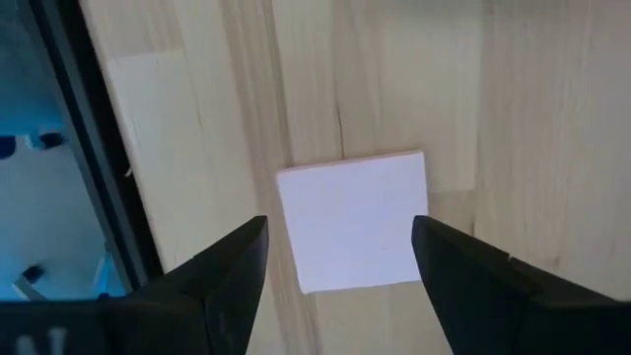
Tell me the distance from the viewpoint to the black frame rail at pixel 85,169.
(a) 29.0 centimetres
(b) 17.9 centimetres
b
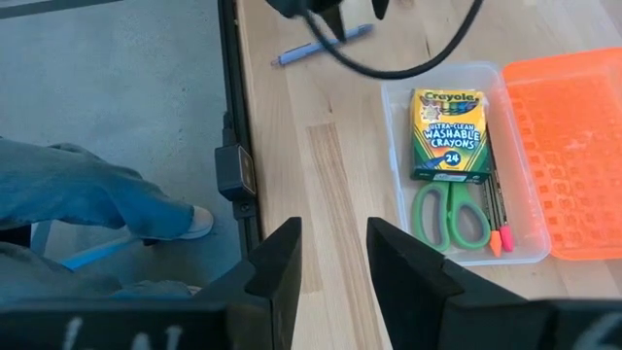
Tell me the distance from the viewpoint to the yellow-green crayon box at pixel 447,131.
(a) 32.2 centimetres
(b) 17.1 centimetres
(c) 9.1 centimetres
a
